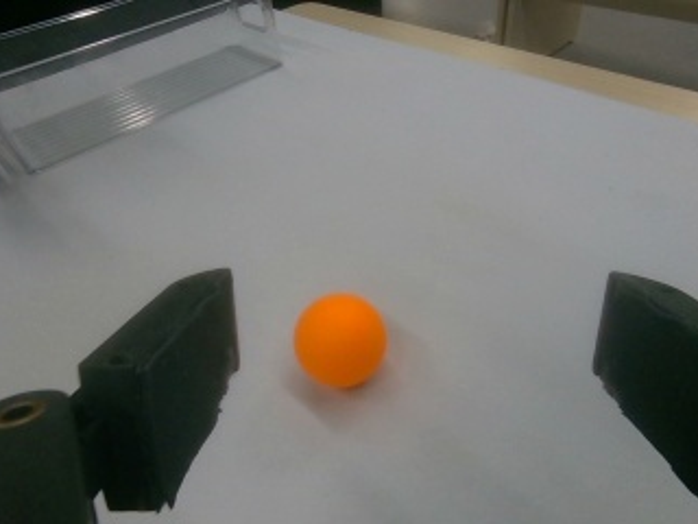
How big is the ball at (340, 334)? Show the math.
True size ~ 4.0 cm
Opposite edges: (340, 293), (340, 389)
Size in pixels = 389 - 293 = 96 px
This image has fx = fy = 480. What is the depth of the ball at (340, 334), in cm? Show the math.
Distance = focal length * true size / size in pixels = 480 * 4.0 / 96 = 20.0 cm
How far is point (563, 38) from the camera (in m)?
2.026
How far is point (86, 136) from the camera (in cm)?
40.0
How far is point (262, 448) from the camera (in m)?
0.196
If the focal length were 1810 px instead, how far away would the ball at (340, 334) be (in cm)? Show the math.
Distance = focal length * true size / size in pixels = 1810 * 4.0 / 96 = 75.4 cm
